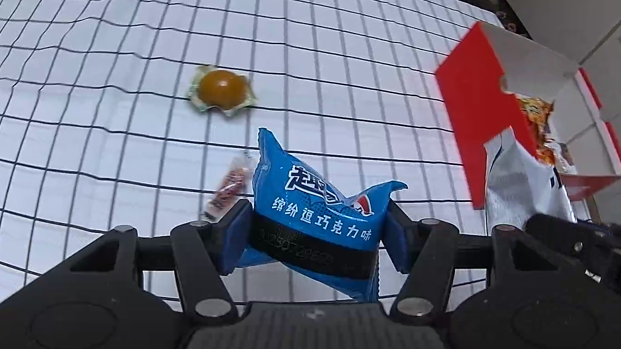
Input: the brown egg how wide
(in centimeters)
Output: 4.7 cm.
